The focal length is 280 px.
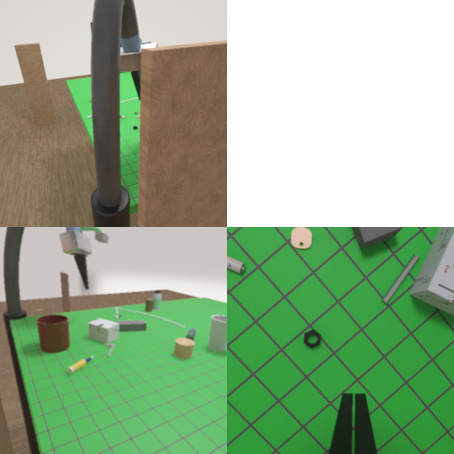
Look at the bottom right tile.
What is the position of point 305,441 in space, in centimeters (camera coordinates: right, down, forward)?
(-3.6, 10.5, 29.7)

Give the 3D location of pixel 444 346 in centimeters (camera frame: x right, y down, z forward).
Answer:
(11.1, 0.7, 29.8)

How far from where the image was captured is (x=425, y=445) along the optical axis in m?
0.306

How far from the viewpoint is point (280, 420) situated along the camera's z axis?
29.4 centimetres

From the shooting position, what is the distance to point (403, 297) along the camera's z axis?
290 mm

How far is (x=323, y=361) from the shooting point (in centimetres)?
29.1

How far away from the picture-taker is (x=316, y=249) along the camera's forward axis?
28.1 cm

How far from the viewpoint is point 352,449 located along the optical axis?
0.988ft

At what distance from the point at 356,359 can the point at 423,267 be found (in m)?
0.114

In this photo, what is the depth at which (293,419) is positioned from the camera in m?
0.294

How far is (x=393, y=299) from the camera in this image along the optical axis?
0.290 metres

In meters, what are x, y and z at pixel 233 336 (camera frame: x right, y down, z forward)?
(-0.104, -0.003, 0.283)

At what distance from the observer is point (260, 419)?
0.292 metres
